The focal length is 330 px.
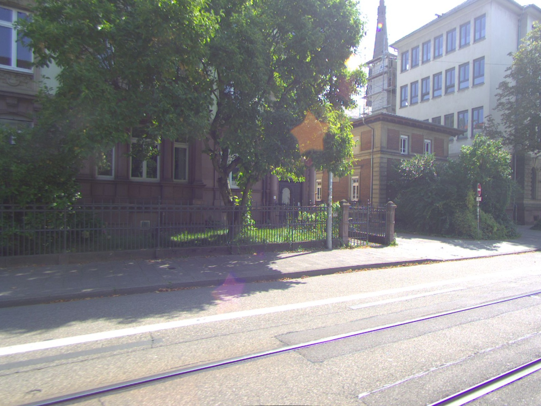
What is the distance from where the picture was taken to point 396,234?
1666cm

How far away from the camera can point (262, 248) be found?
10.7m

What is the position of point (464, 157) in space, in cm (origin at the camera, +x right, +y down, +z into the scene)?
(1031, -231, 1730)

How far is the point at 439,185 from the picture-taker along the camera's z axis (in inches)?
739

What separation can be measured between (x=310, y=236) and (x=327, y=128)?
4.58m

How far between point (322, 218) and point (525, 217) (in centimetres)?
2855

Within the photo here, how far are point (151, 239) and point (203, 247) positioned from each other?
7.65 ft

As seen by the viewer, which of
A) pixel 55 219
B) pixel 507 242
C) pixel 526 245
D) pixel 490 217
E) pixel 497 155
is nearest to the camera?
pixel 55 219

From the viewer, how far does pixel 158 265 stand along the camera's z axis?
8.31 meters

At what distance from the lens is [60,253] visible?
26.8ft

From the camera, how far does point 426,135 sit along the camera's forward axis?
975 inches

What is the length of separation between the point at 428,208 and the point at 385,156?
5429mm

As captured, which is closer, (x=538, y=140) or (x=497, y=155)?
(x=497, y=155)

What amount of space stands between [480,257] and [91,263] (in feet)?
39.2

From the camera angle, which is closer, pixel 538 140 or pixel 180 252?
pixel 180 252

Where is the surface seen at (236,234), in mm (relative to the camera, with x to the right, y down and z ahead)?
(-1208, 1091, 11892)

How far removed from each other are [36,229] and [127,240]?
8.93 ft

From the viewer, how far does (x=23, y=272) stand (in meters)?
7.36

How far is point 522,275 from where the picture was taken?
7579mm

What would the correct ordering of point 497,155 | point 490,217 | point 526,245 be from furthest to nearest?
point 490,217, point 497,155, point 526,245

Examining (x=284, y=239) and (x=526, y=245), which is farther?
(x=526, y=245)

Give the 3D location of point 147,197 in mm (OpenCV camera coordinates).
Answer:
(-4735, -193, 13031)

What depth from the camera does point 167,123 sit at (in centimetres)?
753
